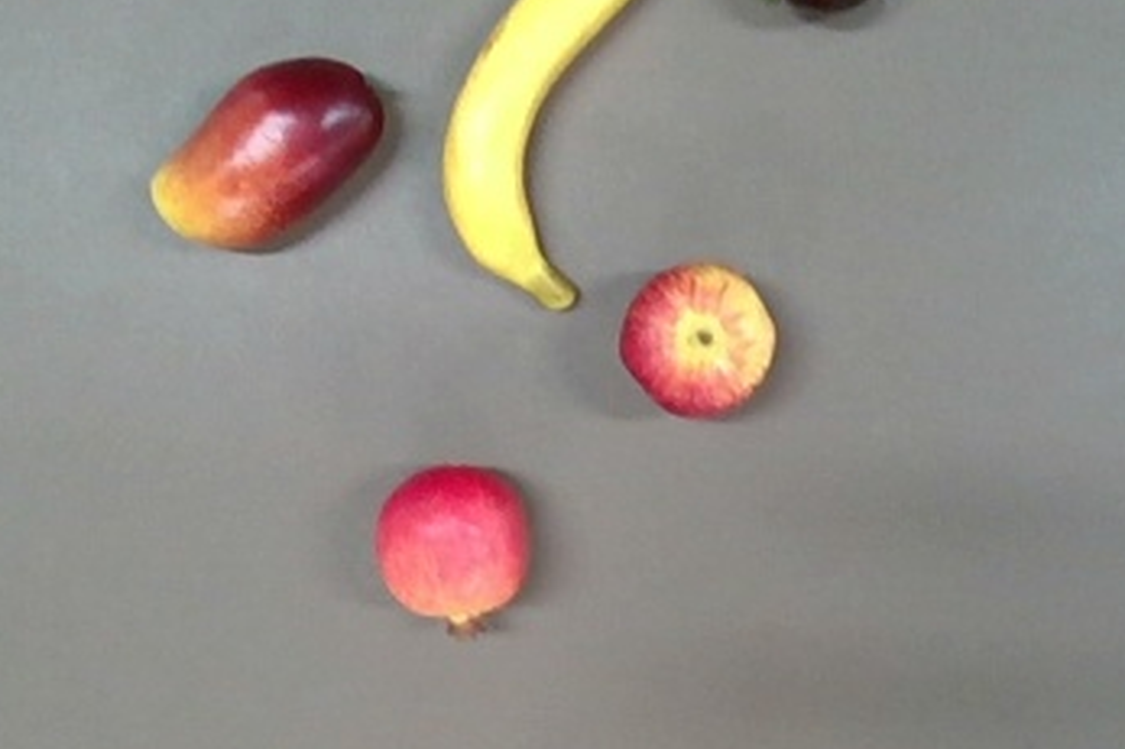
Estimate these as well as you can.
**Check whether the width of the red-and-yellow apple at (x=695, y=332) is under 50 millimeters. Answer yes or no.**
no

**What distance is the red-and-yellow apple at (x=695, y=332) from the camera at?**
around 588 millimeters

